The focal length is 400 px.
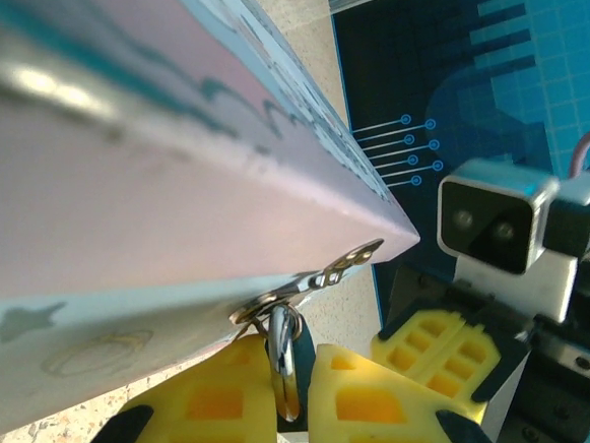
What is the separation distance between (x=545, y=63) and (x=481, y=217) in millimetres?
601

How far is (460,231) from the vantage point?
0.185 m

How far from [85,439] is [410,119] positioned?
2.224ft

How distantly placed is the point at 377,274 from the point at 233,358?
2.165 feet

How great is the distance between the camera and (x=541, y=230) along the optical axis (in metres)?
0.165

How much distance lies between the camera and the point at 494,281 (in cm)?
19.6

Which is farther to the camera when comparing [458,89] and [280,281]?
[458,89]

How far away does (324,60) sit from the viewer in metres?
0.577

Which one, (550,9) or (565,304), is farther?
(550,9)

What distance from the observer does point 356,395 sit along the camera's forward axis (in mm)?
70

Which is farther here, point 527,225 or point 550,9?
point 550,9

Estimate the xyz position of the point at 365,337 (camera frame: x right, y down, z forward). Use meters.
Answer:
(0.095, 0.158, 0.540)

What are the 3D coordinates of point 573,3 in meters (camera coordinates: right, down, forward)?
(0.428, -0.335, 0.609)

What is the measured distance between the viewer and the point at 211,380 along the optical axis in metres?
0.072

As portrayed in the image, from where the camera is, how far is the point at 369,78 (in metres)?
0.727

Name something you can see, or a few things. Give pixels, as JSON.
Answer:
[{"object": "tin", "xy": [117, 180]}]

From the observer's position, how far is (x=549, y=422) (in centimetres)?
17.4

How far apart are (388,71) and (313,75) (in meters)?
0.268
